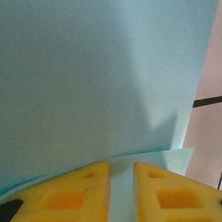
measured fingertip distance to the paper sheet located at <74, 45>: 5.2 centimeters
